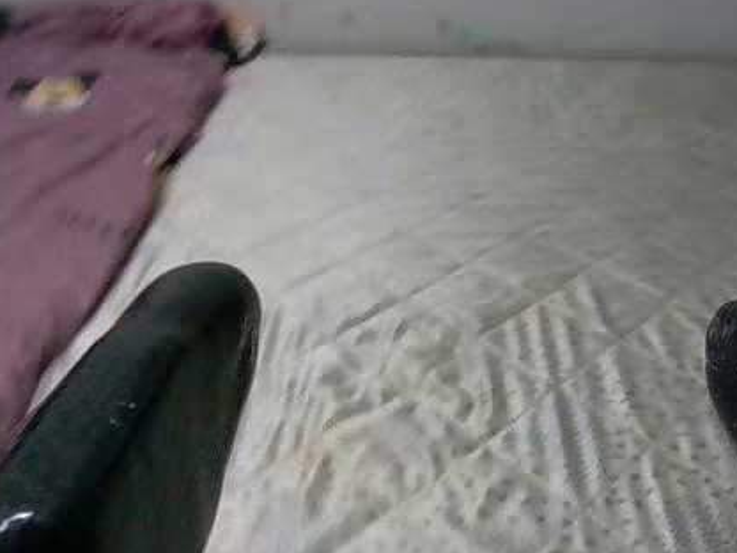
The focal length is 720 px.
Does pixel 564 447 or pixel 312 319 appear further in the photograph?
pixel 312 319

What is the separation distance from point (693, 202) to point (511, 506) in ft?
1.751

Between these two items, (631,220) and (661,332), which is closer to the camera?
(661,332)

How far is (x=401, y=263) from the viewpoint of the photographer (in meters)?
0.783

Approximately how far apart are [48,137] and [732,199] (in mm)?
909

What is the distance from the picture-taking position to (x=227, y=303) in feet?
0.308

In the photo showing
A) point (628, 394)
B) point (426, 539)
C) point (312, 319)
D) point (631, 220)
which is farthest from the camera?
point (631, 220)

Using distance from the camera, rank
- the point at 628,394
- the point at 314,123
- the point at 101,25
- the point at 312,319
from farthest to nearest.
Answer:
the point at 101,25
the point at 314,123
the point at 312,319
the point at 628,394

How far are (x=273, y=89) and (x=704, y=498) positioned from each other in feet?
3.086

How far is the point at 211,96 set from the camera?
115.9cm

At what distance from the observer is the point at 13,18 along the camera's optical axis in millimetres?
1313

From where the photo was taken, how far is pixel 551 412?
0.593 metres

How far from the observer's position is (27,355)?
655 mm

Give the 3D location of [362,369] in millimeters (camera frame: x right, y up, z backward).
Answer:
(-5, -83, -648)

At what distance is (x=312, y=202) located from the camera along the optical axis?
895mm

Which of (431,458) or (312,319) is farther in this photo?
(312,319)

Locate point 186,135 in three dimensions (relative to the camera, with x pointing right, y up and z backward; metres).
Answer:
(-0.255, 0.199, -1.040)

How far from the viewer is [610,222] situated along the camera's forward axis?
0.839 metres

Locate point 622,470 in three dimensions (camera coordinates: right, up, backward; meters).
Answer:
(0.196, -0.151, -0.539)

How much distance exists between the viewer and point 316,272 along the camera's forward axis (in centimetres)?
77.3

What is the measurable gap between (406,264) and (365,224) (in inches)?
3.86

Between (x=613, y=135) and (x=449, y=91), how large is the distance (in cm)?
29.6

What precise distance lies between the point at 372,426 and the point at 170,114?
66.0 centimetres
